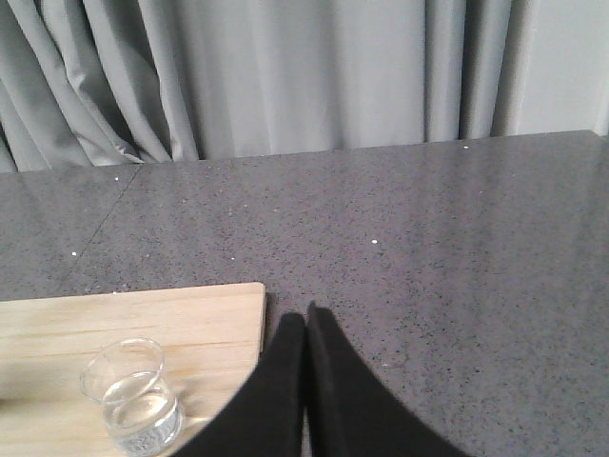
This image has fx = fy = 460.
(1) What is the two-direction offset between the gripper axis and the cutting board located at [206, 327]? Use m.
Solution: left: 0.083, down: 0.151
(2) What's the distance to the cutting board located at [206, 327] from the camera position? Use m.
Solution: 0.389
